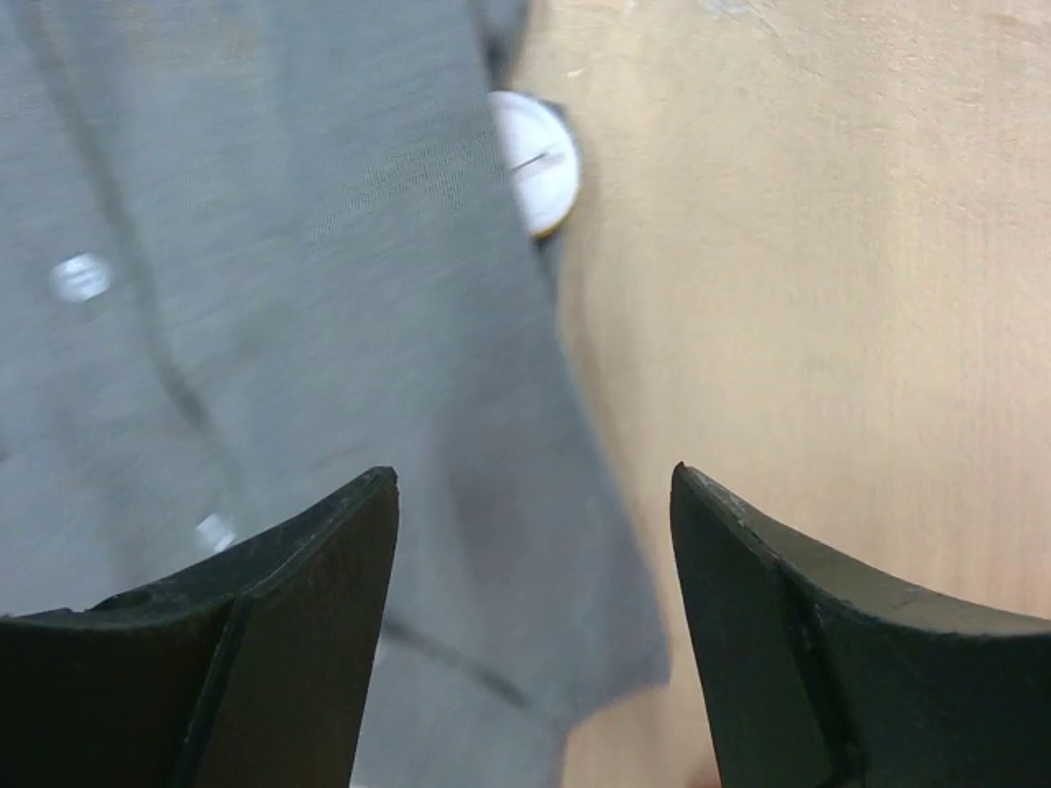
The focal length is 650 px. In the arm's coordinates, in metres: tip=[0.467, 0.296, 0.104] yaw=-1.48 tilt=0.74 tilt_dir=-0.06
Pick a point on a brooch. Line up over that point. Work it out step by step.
Brooch: at (532, 163)
Going straight down, the gripper lands at: (505, 420)
Offset right in the image ≈ 0.010 m
Offset up in the image ≈ 0.087 m
Image right, in the arm's axes = (cos(yaw), sin(yaw)) = (cos(-1.48), sin(-1.48)) = (0.091, -0.996)
Image up, in the arm's axes = (-sin(yaw), cos(yaw)) = (0.996, 0.091)
Move = offset right * image right + offset up * image up = 0.010 * (0.091, -0.996) + 0.087 * (0.996, 0.091) = (0.088, -0.002) m
Target = tip + move = (0.467, 0.296) + (0.088, -0.002) = (0.555, 0.294) m
Distance to move = sqrt(0.088^2 + (-0.002)^2) = 0.088 m
Lined up before moving (within 0.02 m)? 0.088 >= 0.02, so no
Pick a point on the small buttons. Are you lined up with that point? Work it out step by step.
Small buttons: at (81, 276)
Going straight down, the gripper lands at: (505, 420)
Offset right in the image ≈ -0.128 m
Offset up in the image ≈ 0.050 m
Image right, in the arm's axes = (cos(yaw), sin(yaw)) = (cos(-1.48), sin(-1.48)) = (0.091, -0.996)
Image up, in the arm's axes = (-sin(yaw), cos(yaw)) = (0.996, 0.091)
Move = offset right * image right + offset up * image up = -0.128 * (0.091, -0.996) + 0.050 * (0.996, 0.091) = (0.038, 0.132) m
Target = tip + move = (0.467, 0.296) + (0.038, 0.132) = (0.505, 0.428) m
Distance to move = sqrt(0.038^2 + 0.132^2) = 0.137 m
Lined up (within 0.02 m)? 0.137 >= 0.02, so no
